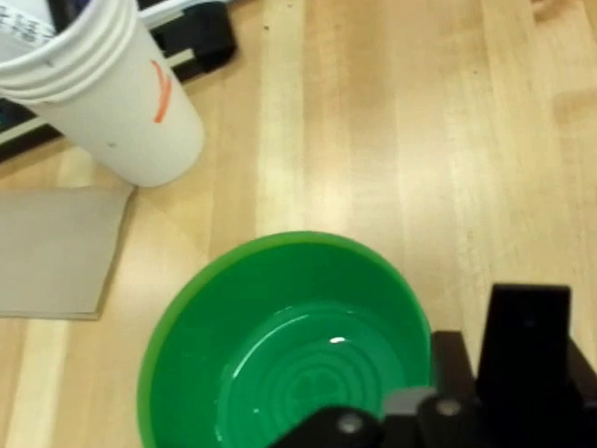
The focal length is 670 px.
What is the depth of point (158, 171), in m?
0.377
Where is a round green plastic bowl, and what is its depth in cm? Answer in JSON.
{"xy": [289, 336], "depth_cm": 31.1}
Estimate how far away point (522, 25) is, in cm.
37.0
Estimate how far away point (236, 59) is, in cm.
41.8
